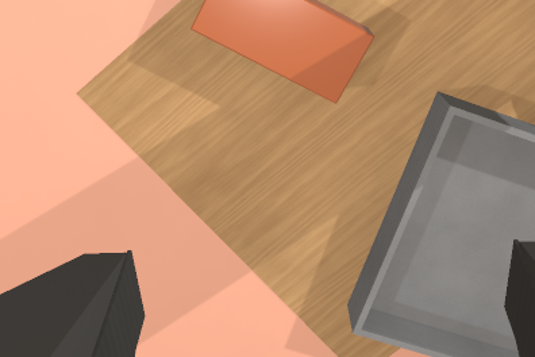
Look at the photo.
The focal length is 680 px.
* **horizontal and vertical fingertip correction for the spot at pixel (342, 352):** right by 0.8 in, down by 10.4 in
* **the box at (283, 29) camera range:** 13.4 in
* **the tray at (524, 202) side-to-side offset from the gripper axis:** right by 5.0 in
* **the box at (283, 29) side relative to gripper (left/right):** left
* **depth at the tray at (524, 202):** 15.7 in
